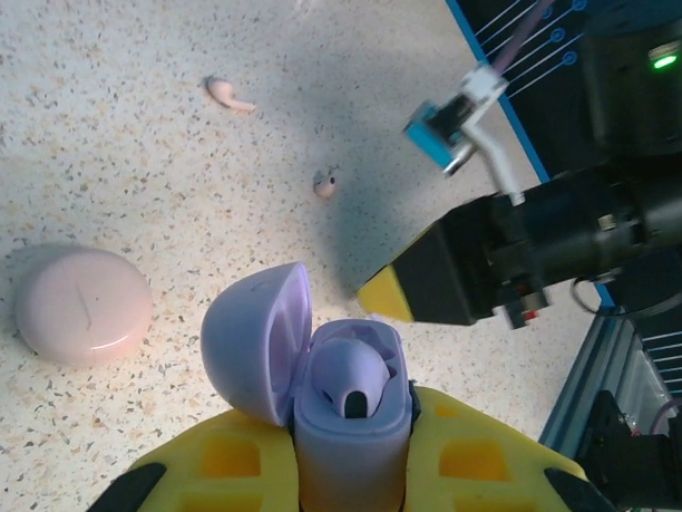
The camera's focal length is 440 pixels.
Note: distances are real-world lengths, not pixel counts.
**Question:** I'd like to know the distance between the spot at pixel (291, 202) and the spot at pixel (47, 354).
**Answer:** 0.165 meters

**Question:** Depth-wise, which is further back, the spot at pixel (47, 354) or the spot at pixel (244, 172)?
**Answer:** the spot at pixel (244, 172)

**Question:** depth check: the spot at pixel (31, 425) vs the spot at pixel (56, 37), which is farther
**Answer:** the spot at pixel (56, 37)

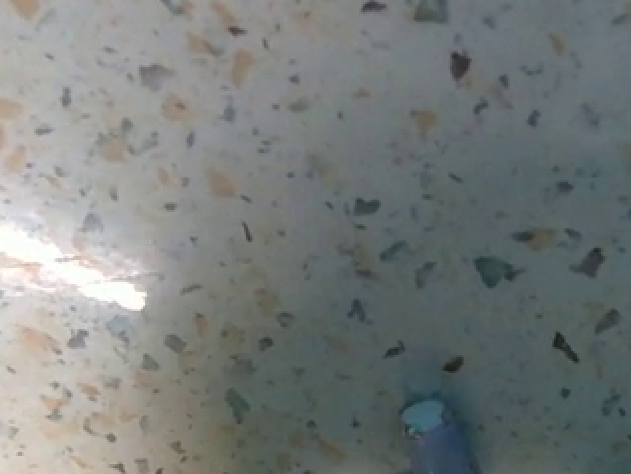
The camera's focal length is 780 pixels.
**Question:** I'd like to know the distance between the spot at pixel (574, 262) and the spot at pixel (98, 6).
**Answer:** 0.052 meters

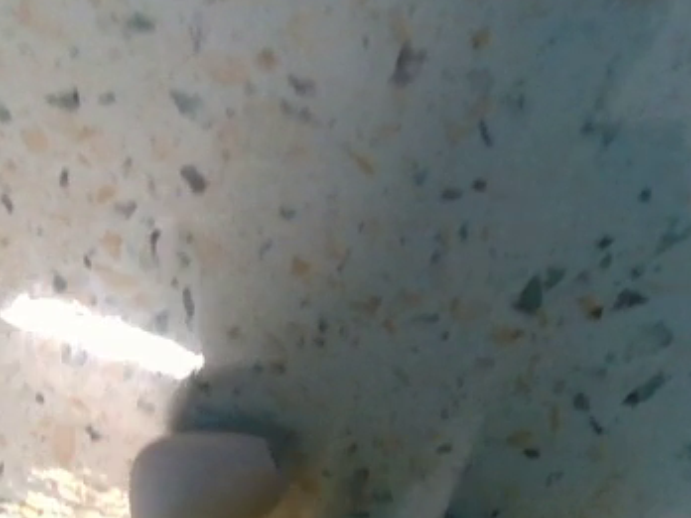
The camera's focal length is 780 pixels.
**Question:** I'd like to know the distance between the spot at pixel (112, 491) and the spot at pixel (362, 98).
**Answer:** 0.057 meters

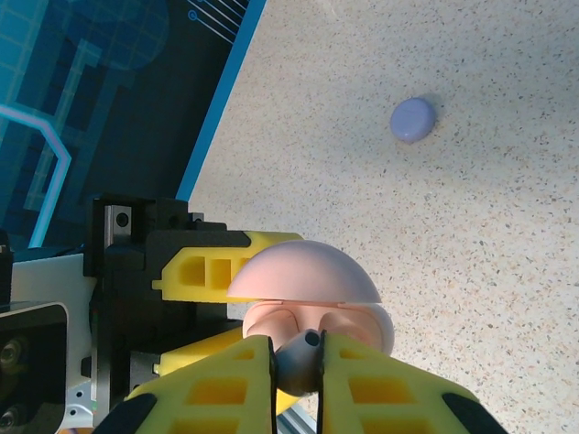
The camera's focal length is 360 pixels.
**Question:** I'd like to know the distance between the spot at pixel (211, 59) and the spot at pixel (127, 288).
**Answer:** 0.683 meters

